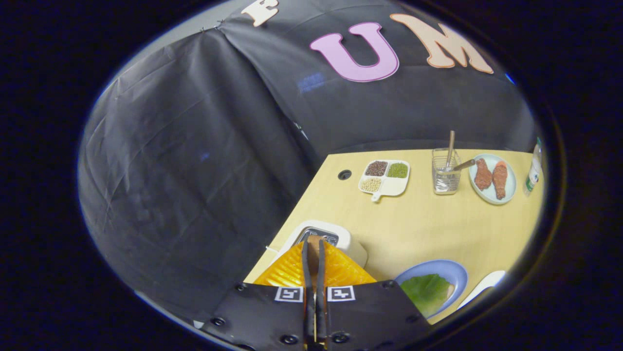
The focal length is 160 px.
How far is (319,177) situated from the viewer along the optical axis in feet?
2.288

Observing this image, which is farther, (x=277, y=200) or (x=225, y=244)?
(x=277, y=200)

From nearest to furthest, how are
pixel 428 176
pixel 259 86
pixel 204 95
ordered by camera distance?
pixel 428 176
pixel 204 95
pixel 259 86

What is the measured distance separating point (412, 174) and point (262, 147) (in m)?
0.645

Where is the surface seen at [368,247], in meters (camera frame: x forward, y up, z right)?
(0.361, -0.194, 0.135)

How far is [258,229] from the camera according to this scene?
0.718 metres

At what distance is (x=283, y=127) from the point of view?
2.534 feet

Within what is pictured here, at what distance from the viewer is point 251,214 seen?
2.270ft

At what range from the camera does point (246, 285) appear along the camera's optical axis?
65 mm

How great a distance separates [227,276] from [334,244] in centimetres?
73.9

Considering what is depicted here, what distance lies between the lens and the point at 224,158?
0.593m

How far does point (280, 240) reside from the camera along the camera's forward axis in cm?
51.6

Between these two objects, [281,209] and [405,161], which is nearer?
[405,161]

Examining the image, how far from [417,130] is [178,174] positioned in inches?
39.33

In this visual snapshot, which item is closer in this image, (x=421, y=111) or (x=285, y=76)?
(x=421, y=111)

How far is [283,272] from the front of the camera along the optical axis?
9.2 centimetres

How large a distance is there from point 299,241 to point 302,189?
2.063ft

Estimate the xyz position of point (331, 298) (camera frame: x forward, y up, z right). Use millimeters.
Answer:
(60, -69, 8)

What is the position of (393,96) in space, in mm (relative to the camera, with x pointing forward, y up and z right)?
(483, 376, 299)

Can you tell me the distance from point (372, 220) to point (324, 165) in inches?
15.77

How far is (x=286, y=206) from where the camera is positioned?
32.60 inches

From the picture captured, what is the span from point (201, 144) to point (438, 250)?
2.891 ft

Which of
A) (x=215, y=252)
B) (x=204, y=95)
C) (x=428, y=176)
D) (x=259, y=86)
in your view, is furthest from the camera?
(x=259, y=86)
